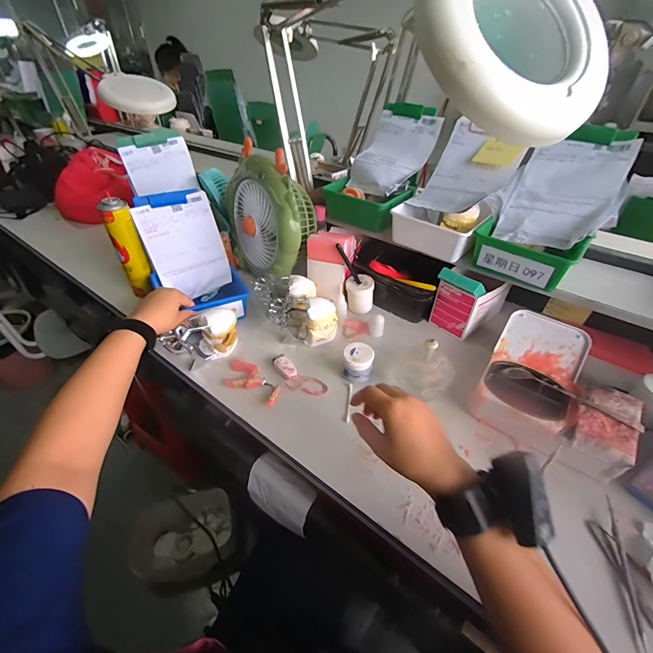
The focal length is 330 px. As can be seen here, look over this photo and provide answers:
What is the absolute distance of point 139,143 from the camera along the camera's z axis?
0.748 m

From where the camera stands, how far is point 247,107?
4.456 feet

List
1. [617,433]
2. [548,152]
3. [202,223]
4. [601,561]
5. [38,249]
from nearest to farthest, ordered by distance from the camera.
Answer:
[601,561] → [617,433] → [548,152] → [202,223] → [38,249]

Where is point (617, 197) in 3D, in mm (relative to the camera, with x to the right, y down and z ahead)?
(430, -192, 491)

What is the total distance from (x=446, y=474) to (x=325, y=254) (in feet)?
1.503

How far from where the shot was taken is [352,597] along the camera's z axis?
1.897 feet

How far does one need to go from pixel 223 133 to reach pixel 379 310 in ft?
3.931

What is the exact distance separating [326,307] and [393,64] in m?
0.652

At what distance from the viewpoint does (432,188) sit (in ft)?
2.143

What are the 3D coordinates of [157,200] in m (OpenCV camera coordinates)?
(-0.337, -0.253, 0.664)

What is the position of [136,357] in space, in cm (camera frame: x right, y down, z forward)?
(-26.7, 4.4, 46.6)

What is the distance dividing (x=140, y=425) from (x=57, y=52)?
4.411 feet

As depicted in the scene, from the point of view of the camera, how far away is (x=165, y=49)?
1736 mm

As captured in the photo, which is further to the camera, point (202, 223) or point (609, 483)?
point (202, 223)

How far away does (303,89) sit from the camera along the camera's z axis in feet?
6.568

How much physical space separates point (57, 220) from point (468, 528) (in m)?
1.319

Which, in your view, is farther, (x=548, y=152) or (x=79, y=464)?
(x=548, y=152)

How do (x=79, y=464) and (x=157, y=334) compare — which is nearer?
(x=79, y=464)

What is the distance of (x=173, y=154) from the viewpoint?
794 mm

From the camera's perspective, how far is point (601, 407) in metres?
0.448

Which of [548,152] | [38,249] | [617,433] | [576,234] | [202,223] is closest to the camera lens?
[617,433]

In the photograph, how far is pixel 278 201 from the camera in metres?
0.624

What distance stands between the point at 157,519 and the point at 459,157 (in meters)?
1.309
